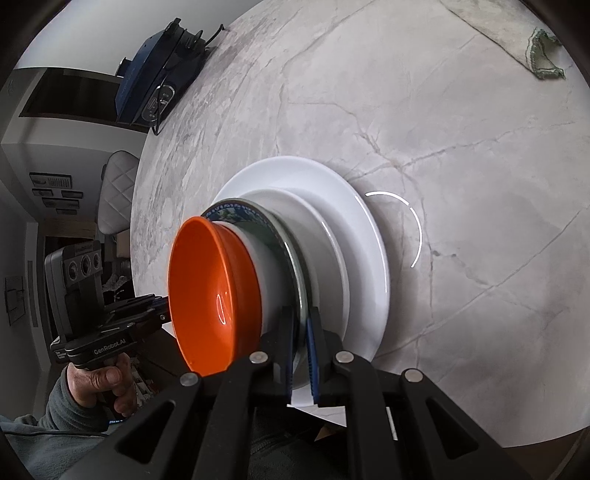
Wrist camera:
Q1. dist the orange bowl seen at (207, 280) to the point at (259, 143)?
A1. Close to 15.9 cm.

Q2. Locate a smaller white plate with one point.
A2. (325, 258)

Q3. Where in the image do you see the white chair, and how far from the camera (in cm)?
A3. (114, 192), 89.7 cm

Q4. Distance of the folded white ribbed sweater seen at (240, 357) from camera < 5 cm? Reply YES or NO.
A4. I can't tell, because I don't see any folded white ribbed sweater.

